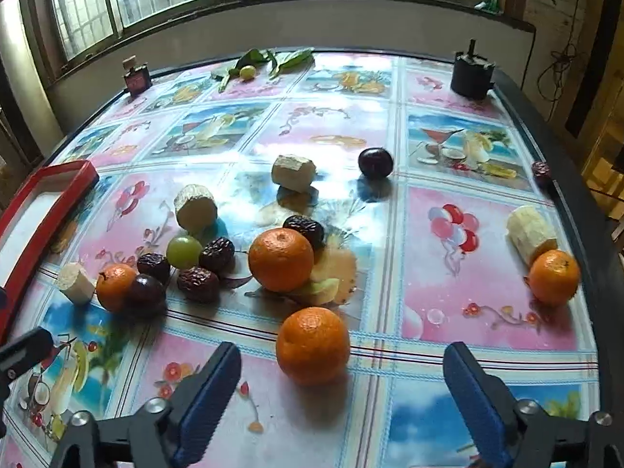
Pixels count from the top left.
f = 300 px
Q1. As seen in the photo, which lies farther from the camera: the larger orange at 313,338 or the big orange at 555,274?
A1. The big orange.

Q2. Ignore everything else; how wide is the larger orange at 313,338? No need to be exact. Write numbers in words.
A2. Thirty-three millimetres.

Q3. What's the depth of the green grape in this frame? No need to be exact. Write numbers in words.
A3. One hundred seventy-three millimetres.

